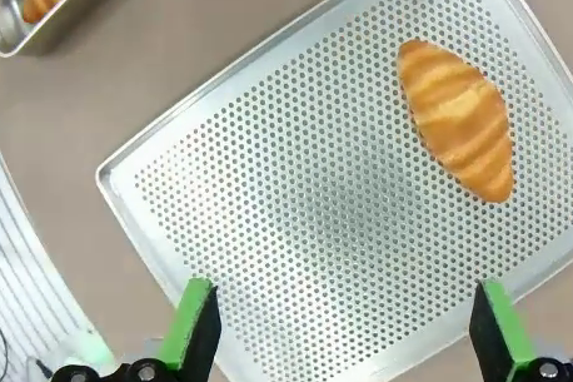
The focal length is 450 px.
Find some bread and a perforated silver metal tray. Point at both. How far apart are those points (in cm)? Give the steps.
Bread: at (459, 112), depth ≈ 32.1 cm
Perforated silver metal tray: at (287, 184), depth ≈ 38.1 cm
Gap in the image plane ≈ 14.3 cm
Depth gap = 38.1 - 32.1 = 6.0 cm
Total distance = sqrt(gap in the image plane^2 + depth gap^2) = sqrt(14.3^2 + 6.0^2) = 15.5 cm
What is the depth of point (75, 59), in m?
0.387
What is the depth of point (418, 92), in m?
0.336
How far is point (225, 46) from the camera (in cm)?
37.9
